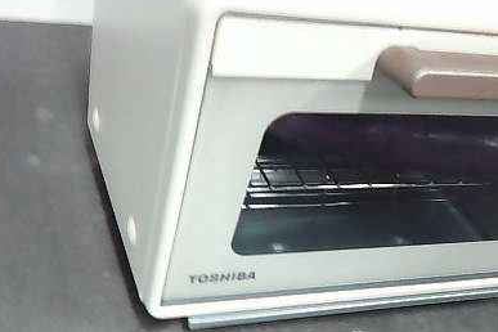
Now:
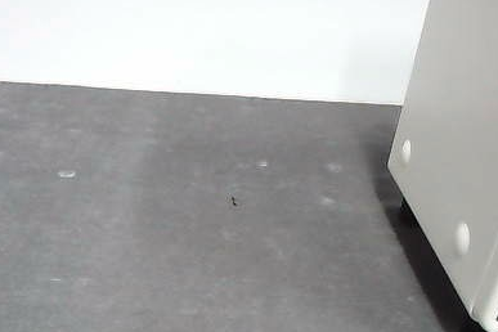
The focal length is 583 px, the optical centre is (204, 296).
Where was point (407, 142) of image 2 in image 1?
[96, 109]
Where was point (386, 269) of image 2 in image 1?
[85, 242]
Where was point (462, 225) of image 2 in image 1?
[131, 220]
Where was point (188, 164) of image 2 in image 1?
out of view
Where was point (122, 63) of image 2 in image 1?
out of view
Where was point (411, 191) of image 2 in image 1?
[102, 162]
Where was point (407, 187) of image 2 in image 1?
[99, 156]
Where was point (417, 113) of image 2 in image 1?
[99, 83]
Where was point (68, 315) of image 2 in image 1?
out of view
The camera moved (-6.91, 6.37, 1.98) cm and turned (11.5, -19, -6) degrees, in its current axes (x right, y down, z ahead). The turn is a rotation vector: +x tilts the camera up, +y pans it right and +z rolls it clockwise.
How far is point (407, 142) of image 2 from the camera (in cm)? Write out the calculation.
In image 1: (96, 109)
Lens distortion: small
Without the rotation = (96, 109) rotated by (-11.5, 19, 6) degrees = (305, 233)
Parallax in x = 305 - 407 = -102 px
Pixels from centre = 305 - 204 = 101 px
Depth = (focal length · move right - pixels from centre · move ahead) / parallax = (583 · (-6.91) - 101 · 1.98) / (-102) = (-4028.53 - 199.98) / (-102) = -4228.51 / (-102) = 41.5 cm
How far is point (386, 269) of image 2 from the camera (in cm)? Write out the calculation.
In image 1: (85, 242)
Lens distortion: small
Without the rotation = (85, 242) rotated by (-11.5, 19, 6) degrees = (281, 358)
Parallax in x = 281 - 386 = -105 px
Pixels from centre = 281 - 204 = 77 px
Depth = (focal length · move right - pixels from centre · move ahead) / parallax = (583 · (-6.91) - 77 · 1.98) / (-105) = (-4028.53 - 152.46) / (-105) = -4180.99 / (-105) = 39.8 cm
